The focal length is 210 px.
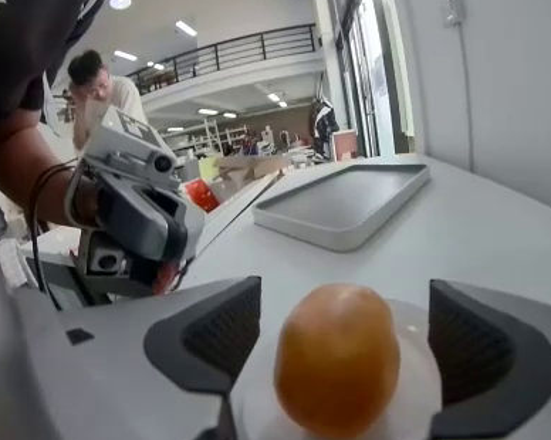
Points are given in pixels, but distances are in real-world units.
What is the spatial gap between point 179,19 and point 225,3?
154.3 cm

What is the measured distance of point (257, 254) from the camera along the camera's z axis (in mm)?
364

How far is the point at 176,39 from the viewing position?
5.134m

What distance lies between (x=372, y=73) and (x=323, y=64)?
330.3 centimetres

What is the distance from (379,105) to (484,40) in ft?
6.641

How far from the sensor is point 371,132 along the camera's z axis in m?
2.462

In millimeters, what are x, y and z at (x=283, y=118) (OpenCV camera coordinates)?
(152, -3521, 7039)

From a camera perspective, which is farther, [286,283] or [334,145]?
[334,145]

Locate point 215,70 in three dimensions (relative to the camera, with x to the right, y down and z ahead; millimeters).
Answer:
(-1928, -4037, 5240)

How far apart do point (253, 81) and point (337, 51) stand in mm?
2430

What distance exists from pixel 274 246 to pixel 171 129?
8349 millimetres

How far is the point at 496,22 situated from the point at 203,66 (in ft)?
22.423

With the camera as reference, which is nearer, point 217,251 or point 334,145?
point 217,251

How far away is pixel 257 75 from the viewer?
492.2 centimetres

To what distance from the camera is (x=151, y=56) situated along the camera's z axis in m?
5.552

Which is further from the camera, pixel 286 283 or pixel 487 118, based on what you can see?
pixel 487 118

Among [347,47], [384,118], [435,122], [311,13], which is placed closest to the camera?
[435,122]

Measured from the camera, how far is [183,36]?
16.516ft

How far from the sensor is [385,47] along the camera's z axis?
4.453ft

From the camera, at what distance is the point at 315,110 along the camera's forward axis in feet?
12.804

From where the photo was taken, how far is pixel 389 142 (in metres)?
2.018

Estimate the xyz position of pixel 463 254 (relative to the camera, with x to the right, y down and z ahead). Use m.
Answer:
(0.237, 0.059, 0.214)

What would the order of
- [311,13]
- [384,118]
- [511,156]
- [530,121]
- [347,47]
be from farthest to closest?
[311,13]
[347,47]
[384,118]
[511,156]
[530,121]
